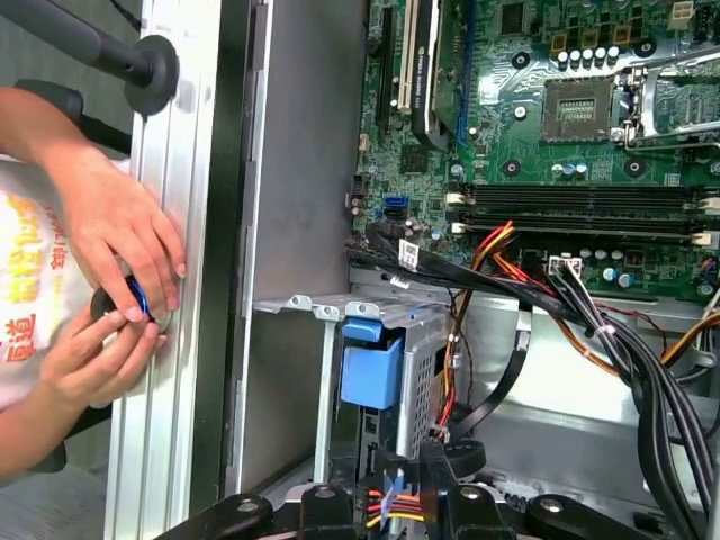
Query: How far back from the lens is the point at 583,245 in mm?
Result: 290
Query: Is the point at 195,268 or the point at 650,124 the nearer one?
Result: point at 650,124
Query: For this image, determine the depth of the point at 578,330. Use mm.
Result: 307
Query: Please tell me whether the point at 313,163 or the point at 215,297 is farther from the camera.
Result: point at 313,163
